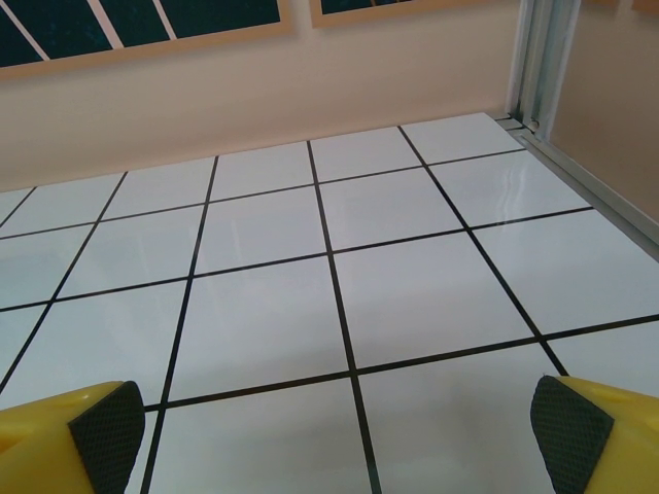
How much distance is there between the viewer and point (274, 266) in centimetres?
28.6

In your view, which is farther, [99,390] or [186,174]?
[186,174]

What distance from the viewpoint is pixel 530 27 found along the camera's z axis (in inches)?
16.53

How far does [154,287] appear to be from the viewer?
0.283 meters

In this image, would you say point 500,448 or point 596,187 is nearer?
point 500,448

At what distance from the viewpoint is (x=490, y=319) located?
22.8 centimetres

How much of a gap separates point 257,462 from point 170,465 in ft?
0.134

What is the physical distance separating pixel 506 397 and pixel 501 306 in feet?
0.196

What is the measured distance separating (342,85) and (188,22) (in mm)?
165

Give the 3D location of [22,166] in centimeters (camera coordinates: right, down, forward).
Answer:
(-33.9, -9.4, 44.4)

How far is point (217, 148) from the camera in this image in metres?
0.457

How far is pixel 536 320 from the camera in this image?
224 millimetres

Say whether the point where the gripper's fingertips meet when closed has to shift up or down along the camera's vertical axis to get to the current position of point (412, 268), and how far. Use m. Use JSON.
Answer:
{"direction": "up", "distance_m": 0.023}

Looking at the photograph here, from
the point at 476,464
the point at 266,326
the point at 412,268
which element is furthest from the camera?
the point at 412,268

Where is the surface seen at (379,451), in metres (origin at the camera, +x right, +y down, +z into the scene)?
(0.022, 0.088, 0.179)

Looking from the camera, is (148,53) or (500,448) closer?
(500,448)

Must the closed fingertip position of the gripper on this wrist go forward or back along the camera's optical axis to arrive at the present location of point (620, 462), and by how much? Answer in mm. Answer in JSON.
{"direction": "back", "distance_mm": 27}

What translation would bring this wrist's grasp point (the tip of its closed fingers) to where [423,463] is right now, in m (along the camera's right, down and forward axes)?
(0.038, 0.057, 0.080)

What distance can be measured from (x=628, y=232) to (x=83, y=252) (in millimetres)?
404

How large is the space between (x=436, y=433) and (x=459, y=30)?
0.408 m

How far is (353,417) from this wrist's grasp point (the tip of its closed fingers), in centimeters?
11.0

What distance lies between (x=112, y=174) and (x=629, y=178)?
49.4 centimetres

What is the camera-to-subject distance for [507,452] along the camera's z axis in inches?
6.78

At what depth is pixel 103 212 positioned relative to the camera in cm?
37.6

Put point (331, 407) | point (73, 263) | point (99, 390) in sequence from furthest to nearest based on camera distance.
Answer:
point (73, 263), point (331, 407), point (99, 390)

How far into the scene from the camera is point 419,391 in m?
0.199

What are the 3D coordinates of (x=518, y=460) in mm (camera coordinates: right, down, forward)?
(80, 88, 169)
